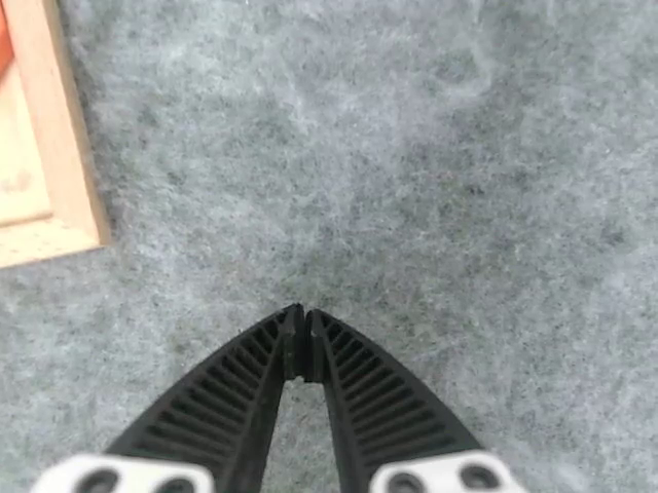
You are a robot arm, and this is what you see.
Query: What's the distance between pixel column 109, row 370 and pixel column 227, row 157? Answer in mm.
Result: approximately 68 mm
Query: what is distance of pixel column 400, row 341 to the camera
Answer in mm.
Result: approximately 138 mm
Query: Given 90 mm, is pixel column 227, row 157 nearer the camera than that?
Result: nope
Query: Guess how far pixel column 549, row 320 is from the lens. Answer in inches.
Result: approximately 5.6 in
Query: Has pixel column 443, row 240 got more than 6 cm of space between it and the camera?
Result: yep
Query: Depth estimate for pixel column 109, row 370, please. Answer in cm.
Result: approximately 13.0 cm
